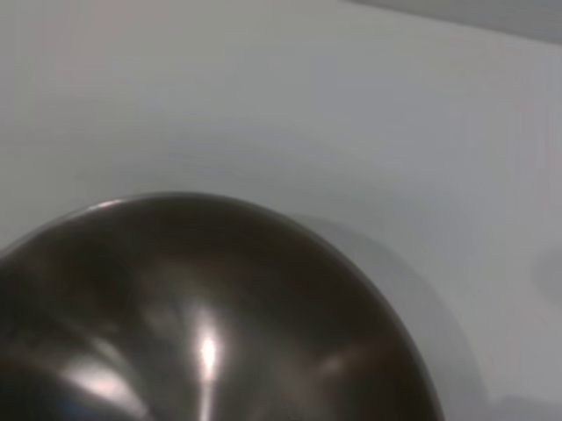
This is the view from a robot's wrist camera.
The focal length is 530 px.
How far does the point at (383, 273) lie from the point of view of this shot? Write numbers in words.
Eleven inches

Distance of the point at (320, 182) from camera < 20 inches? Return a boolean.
True

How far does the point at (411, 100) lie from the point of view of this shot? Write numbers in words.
Thirteen inches

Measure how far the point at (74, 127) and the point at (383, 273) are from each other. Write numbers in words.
Eight inches

